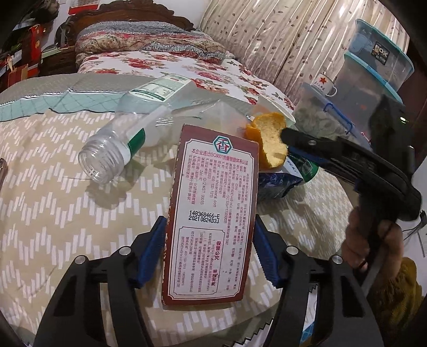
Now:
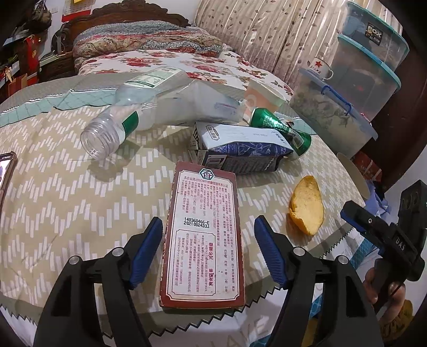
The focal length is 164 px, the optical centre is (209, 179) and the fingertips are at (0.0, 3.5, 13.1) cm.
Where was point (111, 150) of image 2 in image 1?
[114, 173]
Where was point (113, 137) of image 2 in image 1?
[116, 158]
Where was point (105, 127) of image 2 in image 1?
[106, 147]
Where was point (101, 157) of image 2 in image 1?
[103, 180]
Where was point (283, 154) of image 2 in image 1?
[294, 184]
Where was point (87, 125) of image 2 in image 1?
[87, 142]
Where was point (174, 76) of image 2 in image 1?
[184, 87]
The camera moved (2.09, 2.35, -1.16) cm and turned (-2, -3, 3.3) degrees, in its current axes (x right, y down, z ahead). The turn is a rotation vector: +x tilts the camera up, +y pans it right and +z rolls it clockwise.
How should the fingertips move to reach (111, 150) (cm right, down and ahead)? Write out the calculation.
Match in image 1: (114, 173)
Lens distortion: too large to triangulate
Depth ≈ 13.2 cm
Right of the camera ≈ -9.2 cm
Down from the camera ≈ -2.7 cm
From the fingertips = (right, down, depth) − fingertips = (-9.2, -2.7, 13.2) − (0.0, 3.5, 13.1) = (-9.2, -6.2, 0.1) cm
Is that point where the fingertips would close? no
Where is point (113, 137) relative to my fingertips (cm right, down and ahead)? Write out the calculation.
Match in image 1: (116, 158)
Lens distortion: too large to triangulate
Depth ≈ 12.7 cm
Right of the camera ≈ -8.7 cm
Down from the camera ≈ -3.9 cm
From the fingertips = (right, down, depth) − fingertips = (-8.7, -3.9, 12.7) − (0.0, 3.5, 13.1) = (-8.7, -7.4, -0.4) cm
Is that point where the fingertips would close? no
